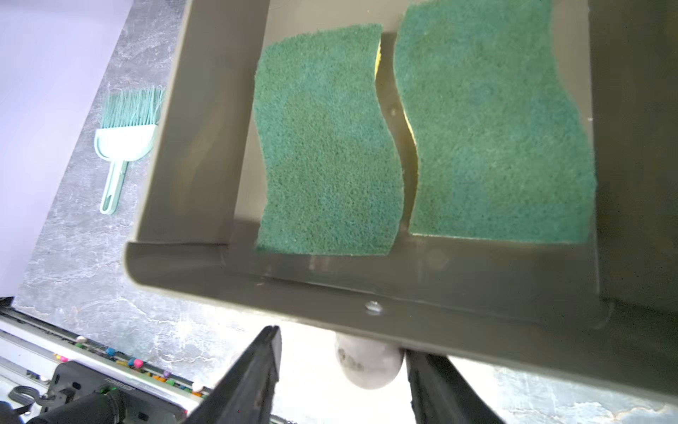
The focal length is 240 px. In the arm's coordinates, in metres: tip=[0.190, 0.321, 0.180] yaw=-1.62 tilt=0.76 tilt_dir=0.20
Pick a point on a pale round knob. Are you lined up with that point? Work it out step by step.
Pale round knob: at (366, 366)
Where the gripper would land if lowered straight down: (341, 342)
Offset right in the image: about 0.011 m
Offset up in the image: about -0.005 m
Image right, in the arm's axes = (cos(yaw), sin(yaw)) = (cos(-1.62), sin(-1.62)) = (-0.049, -0.999)
Image up, in the arm's axes = (-sin(yaw), cos(yaw)) = (0.999, -0.049)
Move = offset right * image right + offset up * image up = 0.011 * (-0.049, -0.999) + (-0.005) * (0.999, -0.049) = (-0.006, -0.011) m
Target = tip + move = (0.190, 0.321) + (-0.006, -0.011) = (0.184, 0.310) m
Length of the move = sqrt((-0.006)^2 + (-0.011)^2) = 0.013 m
Lined up (within 0.02 m)? 0.013 < 0.02, so yes
